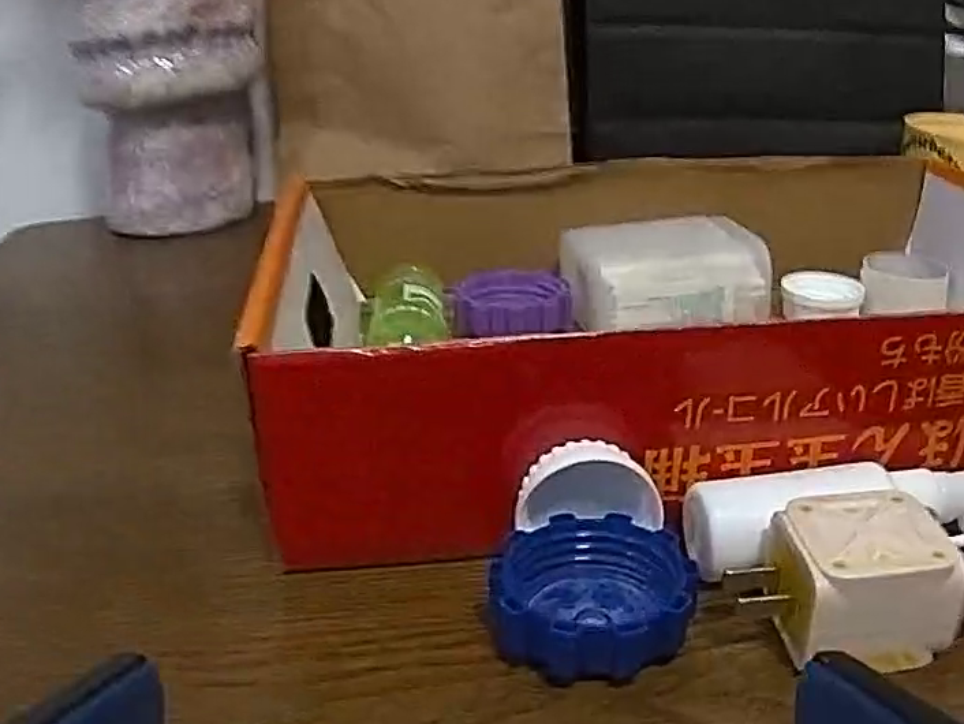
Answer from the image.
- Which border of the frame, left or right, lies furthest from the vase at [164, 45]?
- Right
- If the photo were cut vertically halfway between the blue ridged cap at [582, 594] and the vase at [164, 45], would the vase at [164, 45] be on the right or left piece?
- Left
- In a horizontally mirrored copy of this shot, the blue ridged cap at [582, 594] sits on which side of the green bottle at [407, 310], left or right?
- Left
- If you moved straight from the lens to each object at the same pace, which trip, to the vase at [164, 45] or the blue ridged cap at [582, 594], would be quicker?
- The blue ridged cap
